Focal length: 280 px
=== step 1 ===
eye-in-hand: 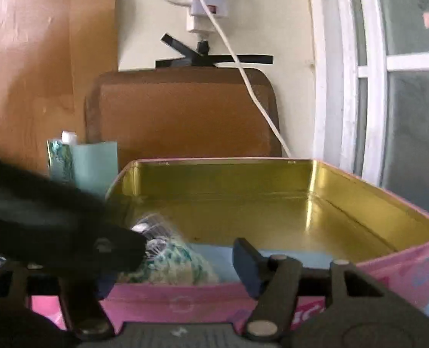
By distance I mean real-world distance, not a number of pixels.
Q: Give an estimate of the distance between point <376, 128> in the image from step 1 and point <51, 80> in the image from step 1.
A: approx. 54.4 cm
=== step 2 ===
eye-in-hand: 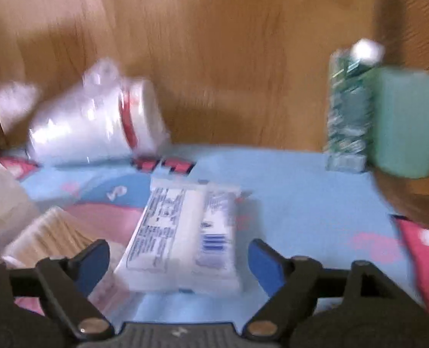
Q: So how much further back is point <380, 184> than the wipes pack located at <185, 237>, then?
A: approx. 5.4 cm
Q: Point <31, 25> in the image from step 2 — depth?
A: approx. 34.2 cm
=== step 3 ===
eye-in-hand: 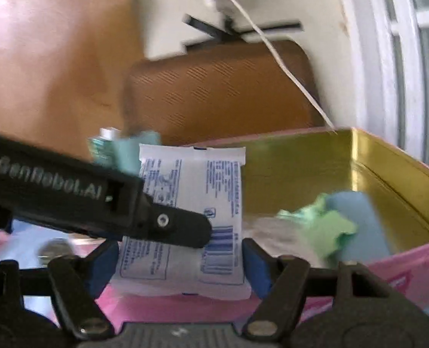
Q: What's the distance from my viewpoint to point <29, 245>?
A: approx. 30.2 cm
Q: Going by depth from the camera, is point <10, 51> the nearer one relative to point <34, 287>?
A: nope
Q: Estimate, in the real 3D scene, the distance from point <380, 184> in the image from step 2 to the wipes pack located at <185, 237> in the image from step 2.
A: approx. 17.5 cm
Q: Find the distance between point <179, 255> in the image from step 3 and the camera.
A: approx. 11.7 cm
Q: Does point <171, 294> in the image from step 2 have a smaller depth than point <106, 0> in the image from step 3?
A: yep
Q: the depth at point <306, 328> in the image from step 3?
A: approx. 5.4 cm
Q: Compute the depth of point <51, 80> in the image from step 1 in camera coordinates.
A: approx. 41.5 cm
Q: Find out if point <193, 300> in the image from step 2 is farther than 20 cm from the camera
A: nope
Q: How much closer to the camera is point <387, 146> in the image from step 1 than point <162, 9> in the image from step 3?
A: 6.7 cm
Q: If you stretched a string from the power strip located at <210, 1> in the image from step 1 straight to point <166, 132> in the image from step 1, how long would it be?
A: approx. 23.4 cm
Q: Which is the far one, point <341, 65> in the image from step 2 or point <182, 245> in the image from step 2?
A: point <341, 65> in the image from step 2
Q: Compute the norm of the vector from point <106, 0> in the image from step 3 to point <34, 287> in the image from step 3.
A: approx. 50.2 cm
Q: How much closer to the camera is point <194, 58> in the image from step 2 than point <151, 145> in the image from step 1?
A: 14.2 cm
